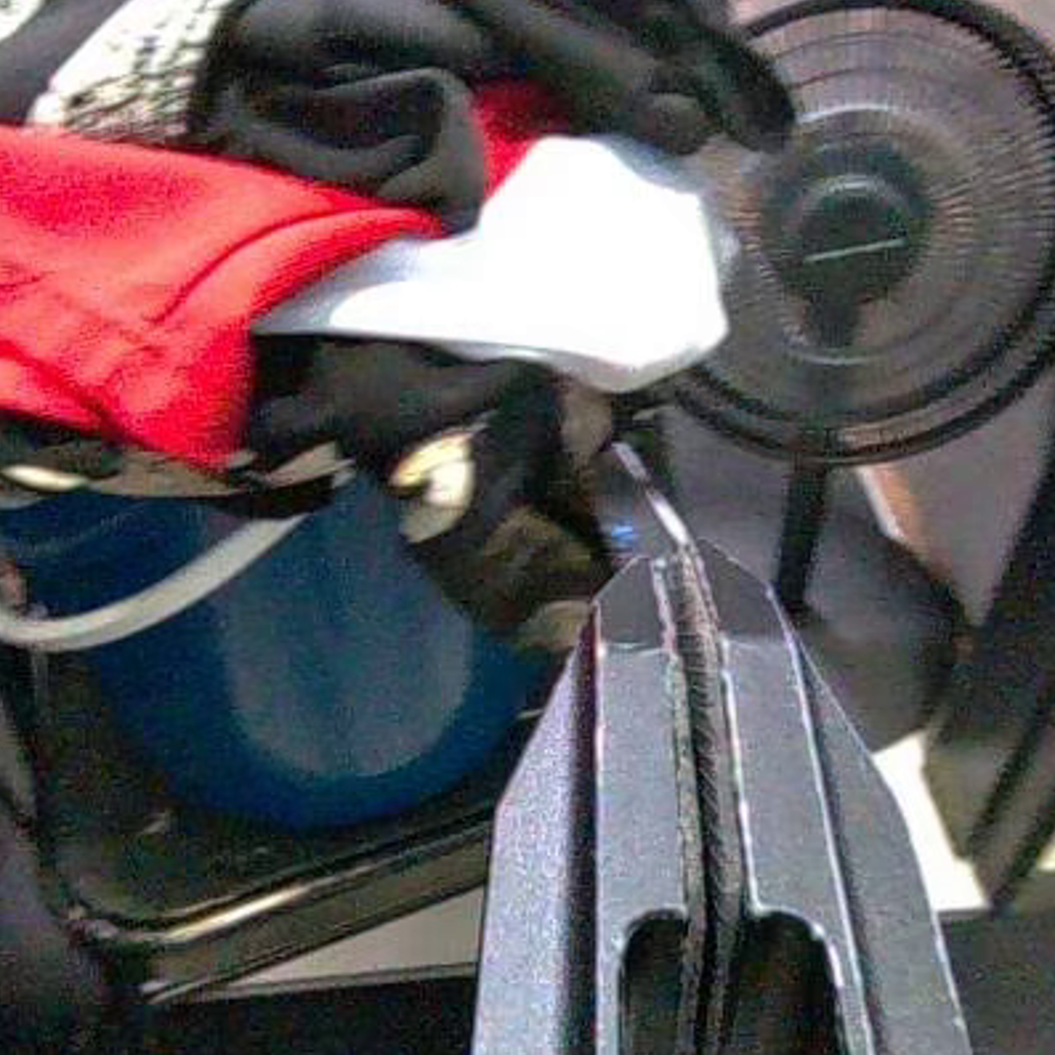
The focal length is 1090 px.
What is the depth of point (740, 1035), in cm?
7.4
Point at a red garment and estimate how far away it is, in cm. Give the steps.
Position in the image: (67, 280)
Edges: (15, 409), (72, 139)
Apparent size = √((72 - 15)² + (409 - 139)²) = 276 px
Physical size ≈ 7.0 cm
Distance = focal length · physical size / apparent size = 1090 · 7.0 / 276 = 27.6 cm
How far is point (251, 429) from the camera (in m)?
0.29
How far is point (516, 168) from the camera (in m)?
0.32
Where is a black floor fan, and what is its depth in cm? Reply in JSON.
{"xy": [918, 251], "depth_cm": 75.6}
